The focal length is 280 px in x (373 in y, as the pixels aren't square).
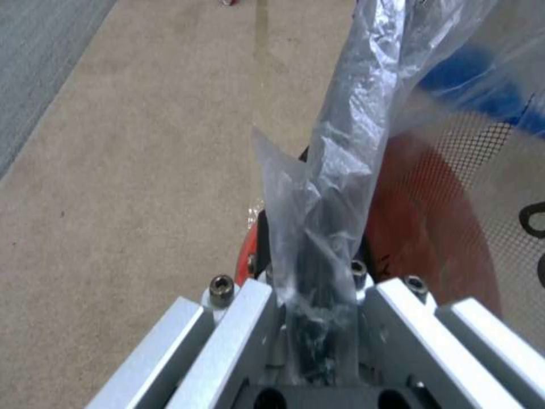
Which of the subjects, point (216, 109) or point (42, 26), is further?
point (42, 26)

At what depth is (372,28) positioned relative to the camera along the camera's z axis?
0.11 m

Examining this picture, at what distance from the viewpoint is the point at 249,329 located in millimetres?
74

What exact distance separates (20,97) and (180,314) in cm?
91.2

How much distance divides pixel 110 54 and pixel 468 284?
0.94 meters

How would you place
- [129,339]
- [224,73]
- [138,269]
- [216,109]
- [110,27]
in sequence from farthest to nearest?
[110,27] → [224,73] → [216,109] → [138,269] → [129,339]

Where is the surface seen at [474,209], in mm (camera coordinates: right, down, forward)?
(142, 3, 195)

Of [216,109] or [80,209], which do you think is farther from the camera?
[216,109]

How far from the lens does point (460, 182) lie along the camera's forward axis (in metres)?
0.20

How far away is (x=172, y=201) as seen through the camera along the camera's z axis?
0.54 metres

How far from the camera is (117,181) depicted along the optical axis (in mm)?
564

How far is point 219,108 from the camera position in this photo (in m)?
0.68

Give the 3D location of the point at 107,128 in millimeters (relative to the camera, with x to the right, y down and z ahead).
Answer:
(-389, -131, 645)

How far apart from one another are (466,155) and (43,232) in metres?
0.64

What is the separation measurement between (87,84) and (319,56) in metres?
0.64

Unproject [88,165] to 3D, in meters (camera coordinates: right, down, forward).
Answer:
(-0.394, -0.061, 0.587)

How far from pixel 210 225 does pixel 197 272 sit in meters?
0.07

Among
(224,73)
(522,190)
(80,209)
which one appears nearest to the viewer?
(522,190)

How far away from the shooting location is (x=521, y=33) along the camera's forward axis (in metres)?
0.14

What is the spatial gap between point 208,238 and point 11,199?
1.330 feet

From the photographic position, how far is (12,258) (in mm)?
476

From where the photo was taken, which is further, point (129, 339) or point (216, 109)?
point (216, 109)

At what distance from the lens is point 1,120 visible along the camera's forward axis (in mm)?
659
